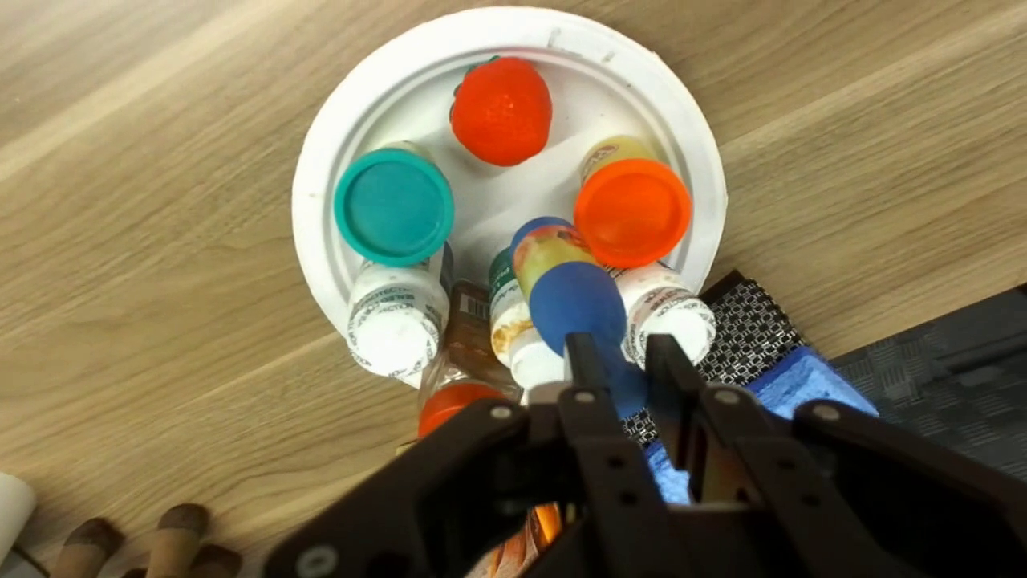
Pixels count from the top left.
Which is closer to where the photo was taken from, the bottle or the teal-lidded tub at x=392, y=205? the bottle
To grasp the teal-lidded tub at x=392, y=205, what opening width is needed? 2.0 in
The orange-lidded yellow tub at x=632, y=212 — depth? 10.3 in
Determine whether the red strawberry is wider than 0.96 in. yes
